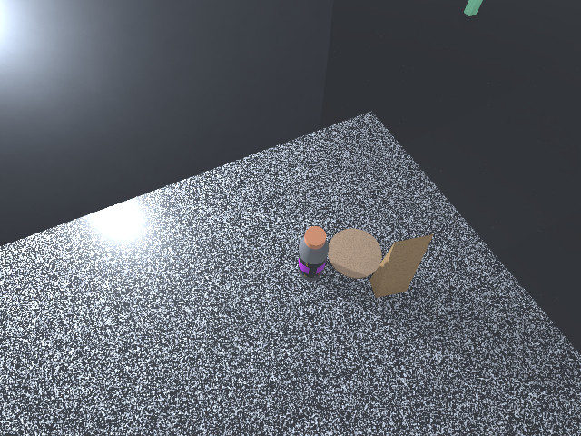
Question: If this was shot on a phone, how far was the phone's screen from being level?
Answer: 29 deg

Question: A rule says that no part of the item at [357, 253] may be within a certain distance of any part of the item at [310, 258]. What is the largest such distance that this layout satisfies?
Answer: 1.4 centimetres

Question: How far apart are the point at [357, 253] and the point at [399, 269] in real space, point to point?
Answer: 10.4 centimetres

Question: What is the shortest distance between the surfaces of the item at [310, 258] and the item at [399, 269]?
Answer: 8.0 centimetres

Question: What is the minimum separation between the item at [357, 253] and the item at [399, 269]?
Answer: 0.7 centimetres

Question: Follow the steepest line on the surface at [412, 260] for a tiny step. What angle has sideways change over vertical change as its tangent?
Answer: 12 deg

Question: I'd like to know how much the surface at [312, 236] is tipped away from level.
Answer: 0 deg

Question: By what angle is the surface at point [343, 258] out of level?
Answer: 0 deg

